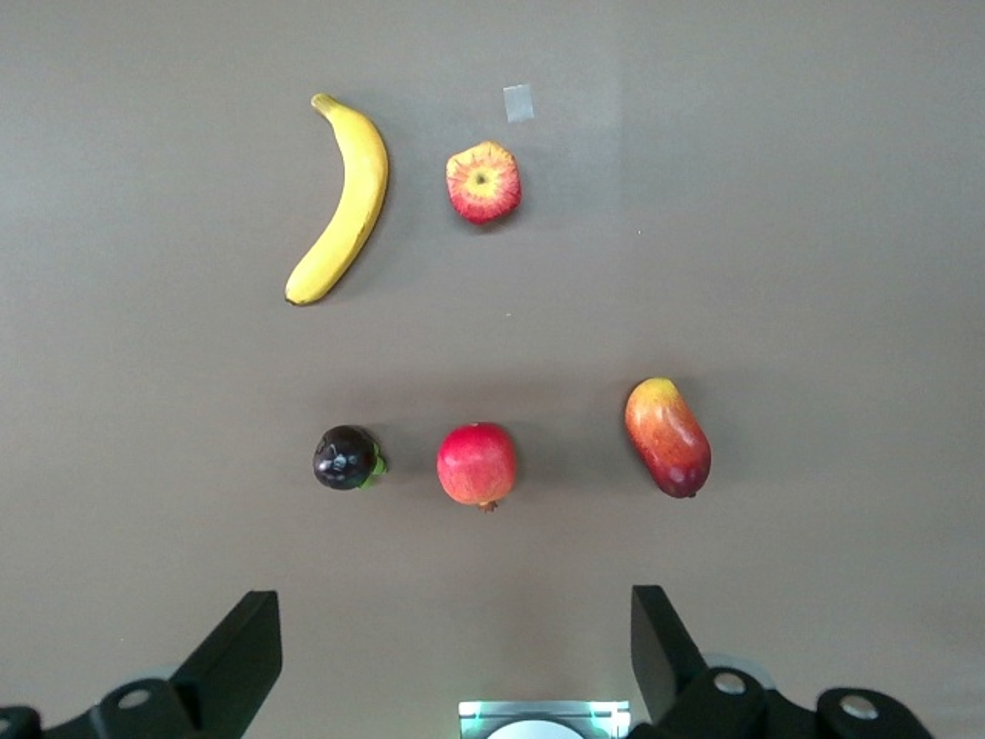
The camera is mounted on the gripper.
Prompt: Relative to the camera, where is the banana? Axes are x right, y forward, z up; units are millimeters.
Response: [-137, 543, 132]

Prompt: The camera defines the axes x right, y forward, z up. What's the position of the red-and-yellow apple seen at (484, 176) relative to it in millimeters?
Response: [-11, 499, 167]

